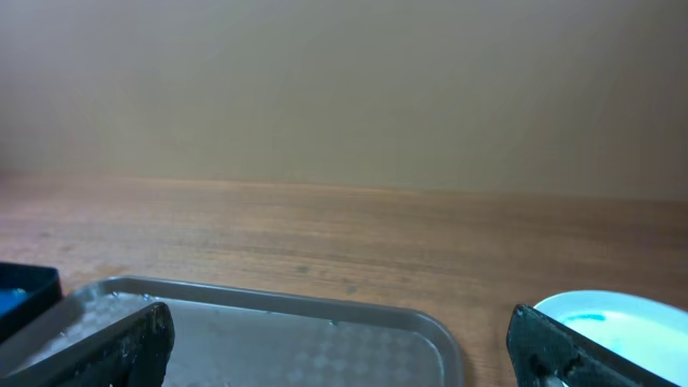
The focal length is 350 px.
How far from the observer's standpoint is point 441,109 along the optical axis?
0.552 m

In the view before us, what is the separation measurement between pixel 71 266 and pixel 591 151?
76.2 cm

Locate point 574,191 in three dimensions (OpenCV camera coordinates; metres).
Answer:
(0.383, 0.000, 0.566)

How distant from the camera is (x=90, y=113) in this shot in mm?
695

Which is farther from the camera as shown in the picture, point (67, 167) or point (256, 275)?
point (67, 167)

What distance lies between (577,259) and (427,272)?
188 millimetres

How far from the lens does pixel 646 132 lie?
507 mm

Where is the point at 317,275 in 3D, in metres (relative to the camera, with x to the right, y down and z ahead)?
(-0.028, 0.099, 0.415)

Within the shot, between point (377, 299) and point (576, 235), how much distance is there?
0.988 ft

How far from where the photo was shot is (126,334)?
0.245 ft

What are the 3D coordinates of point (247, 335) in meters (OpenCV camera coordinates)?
(-0.089, 0.137, 0.332)

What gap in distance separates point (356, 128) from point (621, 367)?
55.2 centimetres

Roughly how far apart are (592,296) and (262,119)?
531 mm

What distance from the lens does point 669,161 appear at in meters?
0.519

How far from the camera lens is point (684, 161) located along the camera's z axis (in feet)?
1.689

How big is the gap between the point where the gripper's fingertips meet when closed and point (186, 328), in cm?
30.8

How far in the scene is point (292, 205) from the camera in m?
0.586

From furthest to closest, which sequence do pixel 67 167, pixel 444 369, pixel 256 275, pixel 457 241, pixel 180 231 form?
pixel 67 167 → pixel 180 231 → pixel 457 241 → pixel 256 275 → pixel 444 369

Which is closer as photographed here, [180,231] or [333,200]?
[180,231]

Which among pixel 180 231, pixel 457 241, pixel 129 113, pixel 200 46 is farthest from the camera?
pixel 129 113

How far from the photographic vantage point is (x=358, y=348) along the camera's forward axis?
0.314m

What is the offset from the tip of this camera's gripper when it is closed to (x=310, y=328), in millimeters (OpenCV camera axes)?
(-30, 97, 243)

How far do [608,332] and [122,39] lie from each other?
2.630 feet

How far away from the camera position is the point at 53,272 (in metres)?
0.369

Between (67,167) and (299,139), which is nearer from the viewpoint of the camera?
(299,139)

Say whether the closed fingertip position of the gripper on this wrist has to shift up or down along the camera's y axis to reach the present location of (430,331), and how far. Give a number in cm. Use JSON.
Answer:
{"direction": "down", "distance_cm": 9.3}

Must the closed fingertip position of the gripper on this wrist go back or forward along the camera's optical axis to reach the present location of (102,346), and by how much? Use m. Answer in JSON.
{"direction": "back", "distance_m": 0.027}
